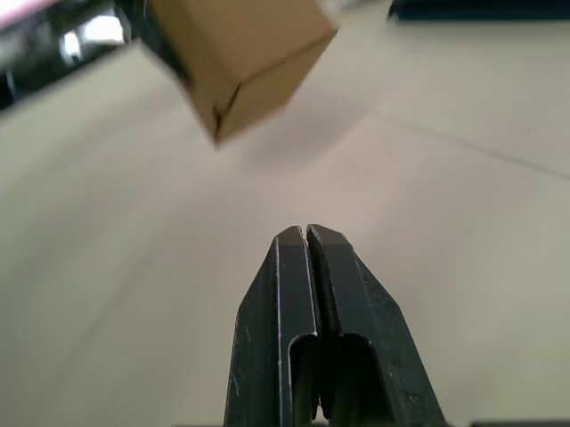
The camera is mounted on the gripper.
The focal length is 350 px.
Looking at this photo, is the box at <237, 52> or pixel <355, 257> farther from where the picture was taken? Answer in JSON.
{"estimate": "box at <237, 52>"}
